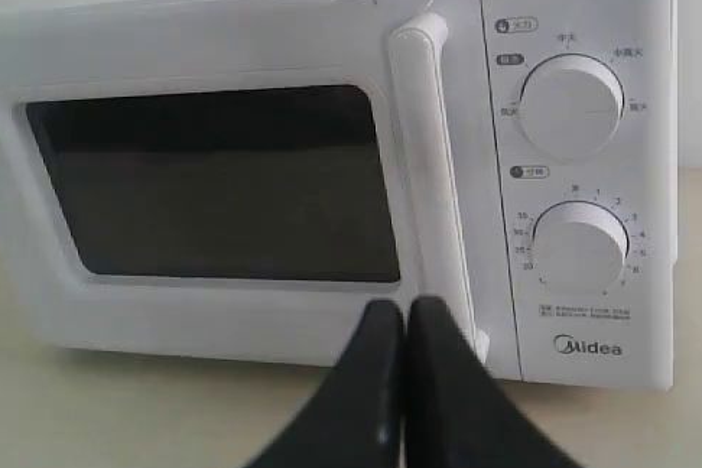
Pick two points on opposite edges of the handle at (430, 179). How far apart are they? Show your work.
Real span ~ 2.4 cm
Endpoints: (405, 182), (453, 178)
Apparent span = sqrt((453 - 405)**2 + (182 - 178)**2) = 48 px
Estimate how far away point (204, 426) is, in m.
0.44
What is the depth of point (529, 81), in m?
0.32
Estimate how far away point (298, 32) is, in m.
0.35
